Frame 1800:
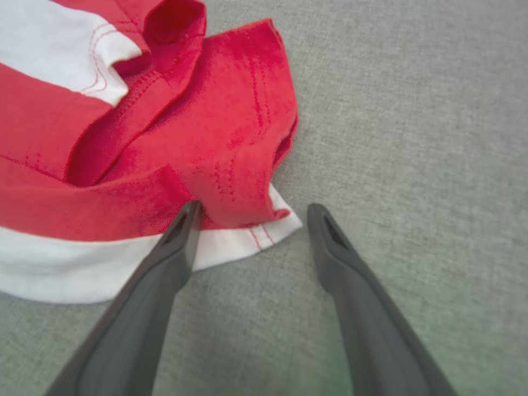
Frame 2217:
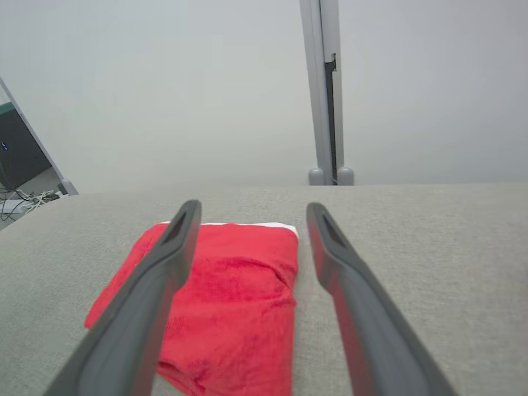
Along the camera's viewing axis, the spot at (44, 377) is 22.2 cm out.
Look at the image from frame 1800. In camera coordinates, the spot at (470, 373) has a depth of 7.7 cm.
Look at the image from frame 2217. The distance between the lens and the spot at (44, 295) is 30.6 cm.
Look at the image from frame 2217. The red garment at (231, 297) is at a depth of 20.7 cm.
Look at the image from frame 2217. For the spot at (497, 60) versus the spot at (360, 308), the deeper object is the spot at (497, 60).
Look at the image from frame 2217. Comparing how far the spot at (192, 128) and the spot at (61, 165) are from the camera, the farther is the spot at (61, 165).
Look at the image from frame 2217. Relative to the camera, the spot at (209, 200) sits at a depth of 43.0 cm.
